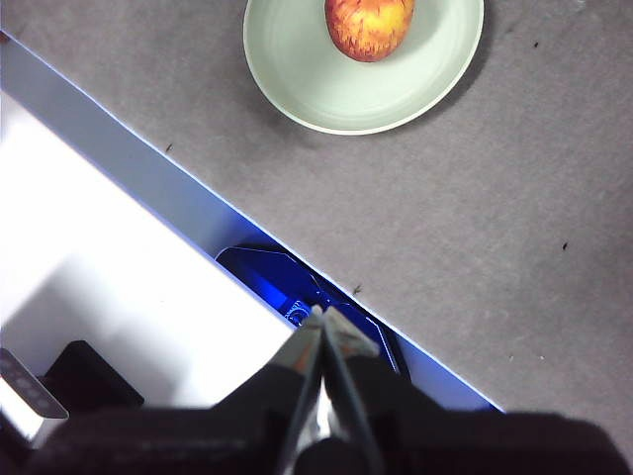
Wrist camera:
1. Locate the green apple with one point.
Not in the image
2. Which lies at a shorter distance from the camera: the apple or the spot at pixel <11, 314>?
apple
3. Give an estimate of the distance between the spot at pixel <247, 117> and the spot at pixel <216, 305>. Use cm. Leave out the unit.
17.1
4. what depth is the plate located at <336, 89> at
Use cm. Leave out the unit.
39.3
